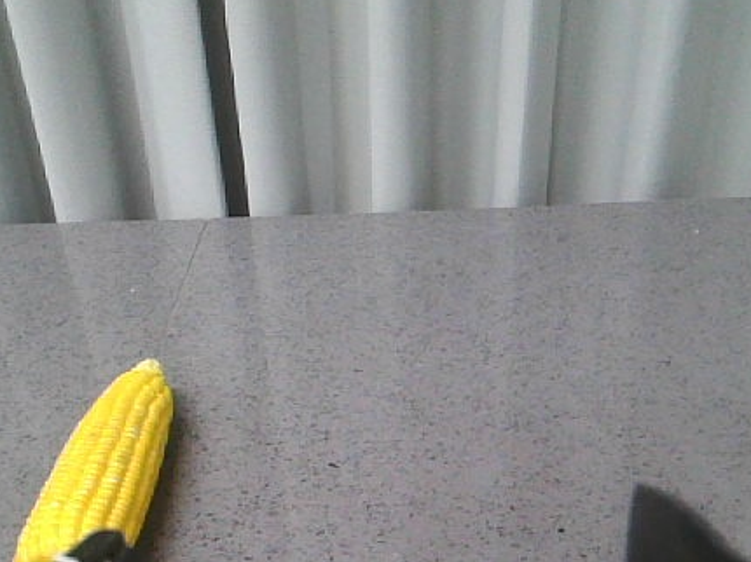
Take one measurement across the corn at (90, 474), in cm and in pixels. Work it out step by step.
Real size ≈ 4.7 cm
Edges: (58, 459), (149, 503)
Size in pixels = sqrt((149 - 58)^2 + (503 - 459)^2) = 101 px
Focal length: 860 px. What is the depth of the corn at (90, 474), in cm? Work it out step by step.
Depth = focal length * real size / size in pixels = 860 * 4.7 / 101 = 40.0 cm
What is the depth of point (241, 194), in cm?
78.2
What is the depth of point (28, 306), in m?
0.64
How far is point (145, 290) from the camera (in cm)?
65.5
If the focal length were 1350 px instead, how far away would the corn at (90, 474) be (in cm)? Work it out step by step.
Depth = focal length * real size / size in pixels = 1350 * 4.7 / 101 = 62.8 cm
